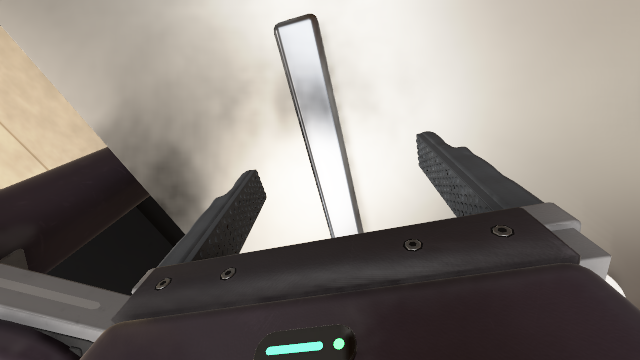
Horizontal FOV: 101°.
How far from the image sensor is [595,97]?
219 millimetres

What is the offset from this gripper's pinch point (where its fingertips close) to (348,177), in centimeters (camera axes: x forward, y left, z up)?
(6.0, -1.5, -0.6)

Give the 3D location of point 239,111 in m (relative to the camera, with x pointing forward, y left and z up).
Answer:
(0.242, 0.074, 0.063)

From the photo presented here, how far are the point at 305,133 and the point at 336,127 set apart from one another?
2.7 centimetres

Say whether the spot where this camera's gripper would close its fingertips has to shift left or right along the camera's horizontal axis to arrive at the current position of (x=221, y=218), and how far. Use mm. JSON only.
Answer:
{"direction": "left", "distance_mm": 61}

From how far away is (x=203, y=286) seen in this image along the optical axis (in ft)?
0.235

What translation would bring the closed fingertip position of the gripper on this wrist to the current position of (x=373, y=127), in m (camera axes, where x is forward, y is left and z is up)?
(0.056, -0.038, 0.039)

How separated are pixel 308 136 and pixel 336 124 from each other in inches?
1.04

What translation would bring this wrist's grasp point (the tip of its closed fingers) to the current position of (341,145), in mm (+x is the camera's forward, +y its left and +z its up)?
(48, -8, 22)

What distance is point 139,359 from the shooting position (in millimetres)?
55

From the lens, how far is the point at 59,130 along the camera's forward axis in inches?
46.53

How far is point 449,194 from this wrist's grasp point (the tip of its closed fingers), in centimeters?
7.9

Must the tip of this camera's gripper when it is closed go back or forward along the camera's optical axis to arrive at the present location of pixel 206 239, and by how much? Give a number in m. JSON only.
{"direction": "back", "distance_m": 0.068}

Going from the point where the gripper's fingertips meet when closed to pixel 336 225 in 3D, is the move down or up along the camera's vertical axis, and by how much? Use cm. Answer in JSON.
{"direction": "down", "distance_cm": 5.5}

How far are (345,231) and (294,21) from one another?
191 millimetres

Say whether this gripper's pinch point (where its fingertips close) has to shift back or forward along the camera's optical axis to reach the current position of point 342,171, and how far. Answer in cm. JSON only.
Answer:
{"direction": "forward", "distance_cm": 5.7}

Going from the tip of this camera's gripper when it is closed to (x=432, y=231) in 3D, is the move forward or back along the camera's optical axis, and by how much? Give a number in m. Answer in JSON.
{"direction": "back", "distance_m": 0.117}

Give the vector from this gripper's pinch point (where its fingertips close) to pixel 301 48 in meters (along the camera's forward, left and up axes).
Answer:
(0.016, 0.025, 0.091)

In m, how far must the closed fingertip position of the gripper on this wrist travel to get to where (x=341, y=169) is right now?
0.057

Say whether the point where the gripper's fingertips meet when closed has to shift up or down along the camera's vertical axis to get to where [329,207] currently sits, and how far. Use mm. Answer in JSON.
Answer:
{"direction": "down", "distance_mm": 36}
